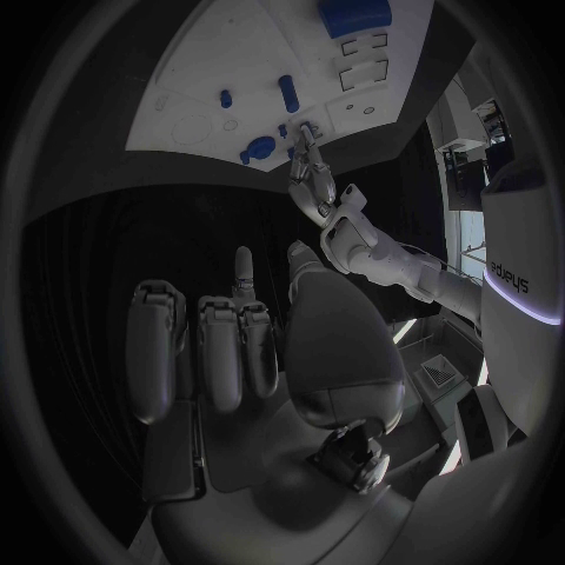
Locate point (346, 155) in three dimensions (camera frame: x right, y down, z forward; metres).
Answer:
(0.241, -0.356, 0.463)

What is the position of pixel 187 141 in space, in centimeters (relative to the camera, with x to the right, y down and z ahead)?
(-14.8, -18.3, 19.5)

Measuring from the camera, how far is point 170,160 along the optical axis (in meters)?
0.220

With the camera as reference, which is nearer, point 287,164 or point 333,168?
point 287,164

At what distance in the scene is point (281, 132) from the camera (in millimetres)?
250

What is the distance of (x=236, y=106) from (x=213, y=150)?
4.12 inches

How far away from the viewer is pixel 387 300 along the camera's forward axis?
1.144 metres

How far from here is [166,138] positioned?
163 mm

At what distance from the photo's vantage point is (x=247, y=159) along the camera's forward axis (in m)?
0.304

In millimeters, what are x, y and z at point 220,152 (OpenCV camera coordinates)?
(-116, -209, 268)

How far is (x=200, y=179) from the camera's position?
34.1 centimetres

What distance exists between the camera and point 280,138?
28.8 centimetres

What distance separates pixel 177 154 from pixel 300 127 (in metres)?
0.234

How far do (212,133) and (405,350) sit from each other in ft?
9.241

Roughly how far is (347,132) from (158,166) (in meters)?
0.419

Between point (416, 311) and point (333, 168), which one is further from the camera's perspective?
point (416, 311)

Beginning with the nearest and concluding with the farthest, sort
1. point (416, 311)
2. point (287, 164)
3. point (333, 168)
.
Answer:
point (287, 164)
point (333, 168)
point (416, 311)

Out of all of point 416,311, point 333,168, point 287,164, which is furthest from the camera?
point 416,311

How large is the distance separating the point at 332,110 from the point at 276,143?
0.452 feet

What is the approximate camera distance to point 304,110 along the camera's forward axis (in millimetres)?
211

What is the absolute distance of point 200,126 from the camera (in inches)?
6.99

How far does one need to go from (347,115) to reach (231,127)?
22.3 cm
